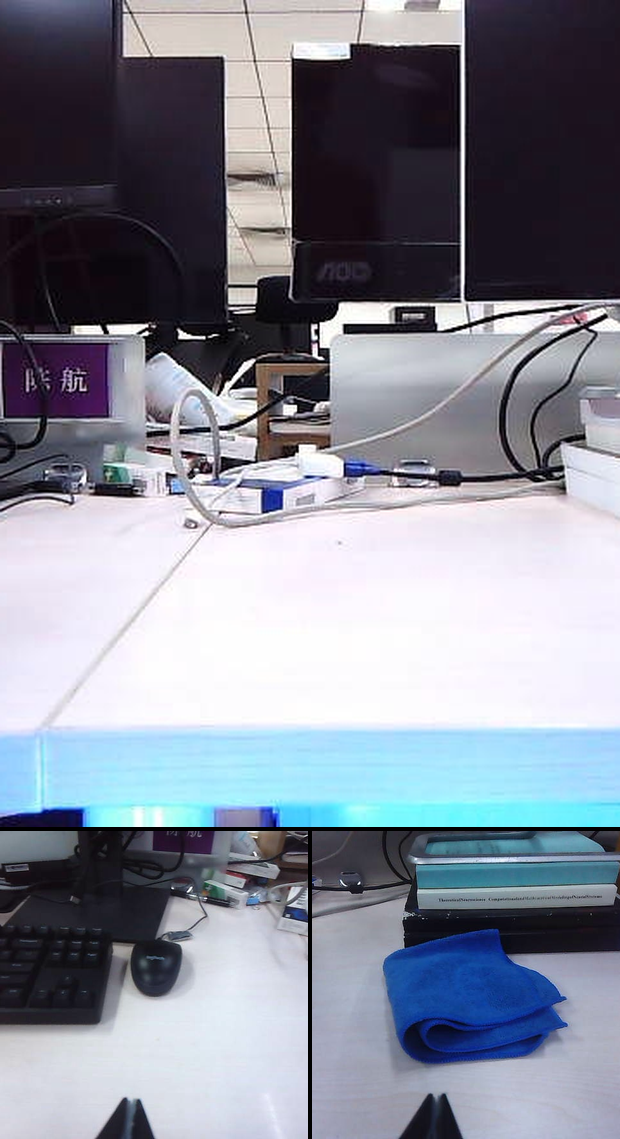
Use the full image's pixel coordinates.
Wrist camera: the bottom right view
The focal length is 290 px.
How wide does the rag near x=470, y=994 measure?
I'd estimate 163 millimeters.
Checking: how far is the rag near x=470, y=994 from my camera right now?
Depth: 293 millimeters.
